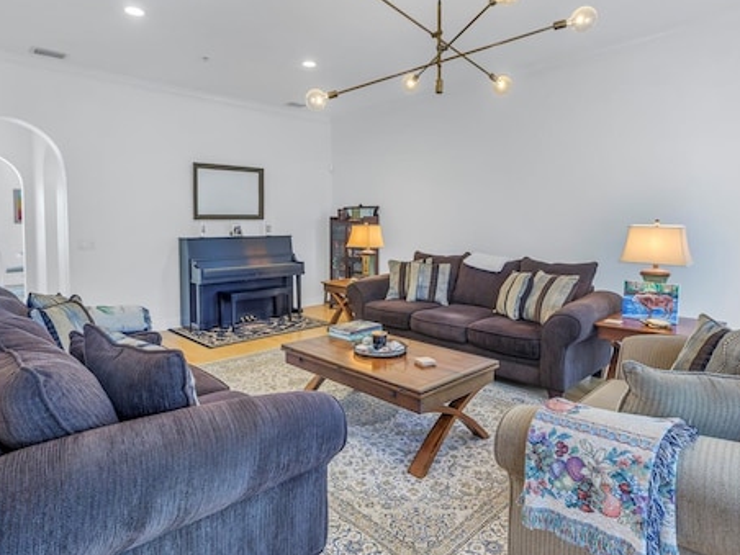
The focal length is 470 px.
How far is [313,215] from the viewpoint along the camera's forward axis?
685 cm

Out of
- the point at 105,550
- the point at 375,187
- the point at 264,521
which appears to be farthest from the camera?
the point at 375,187

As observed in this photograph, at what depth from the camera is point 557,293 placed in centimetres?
365

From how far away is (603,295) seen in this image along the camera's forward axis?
3.69 meters

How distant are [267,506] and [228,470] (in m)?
0.31

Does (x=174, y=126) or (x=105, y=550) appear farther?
(x=174, y=126)

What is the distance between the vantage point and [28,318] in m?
2.26

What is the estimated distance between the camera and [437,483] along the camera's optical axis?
92.8 inches

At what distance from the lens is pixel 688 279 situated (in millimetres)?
3778

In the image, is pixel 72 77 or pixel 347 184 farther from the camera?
pixel 347 184

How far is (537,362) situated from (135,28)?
402cm

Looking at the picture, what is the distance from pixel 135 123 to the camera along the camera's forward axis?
16.7 feet

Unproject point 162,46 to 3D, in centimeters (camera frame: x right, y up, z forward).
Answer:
(-182, 203, 401)

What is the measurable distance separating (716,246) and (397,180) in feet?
11.4

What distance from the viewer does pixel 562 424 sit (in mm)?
1424

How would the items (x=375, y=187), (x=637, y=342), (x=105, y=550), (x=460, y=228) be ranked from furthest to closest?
(x=375, y=187), (x=460, y=228), (x=637, y=342), (x=105, y=550)

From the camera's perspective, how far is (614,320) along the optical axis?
336cm

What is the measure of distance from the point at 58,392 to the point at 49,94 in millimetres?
4489

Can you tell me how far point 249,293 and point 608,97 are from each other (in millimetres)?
4332

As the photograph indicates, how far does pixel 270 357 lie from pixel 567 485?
336 centimetres

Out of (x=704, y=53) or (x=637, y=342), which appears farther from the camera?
(x=704, y=53)

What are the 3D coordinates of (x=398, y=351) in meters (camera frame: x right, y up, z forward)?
(0.18, -0.45, 2.92)

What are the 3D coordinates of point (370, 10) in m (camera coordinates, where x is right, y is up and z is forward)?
(0.01, 1.94, 3.29)
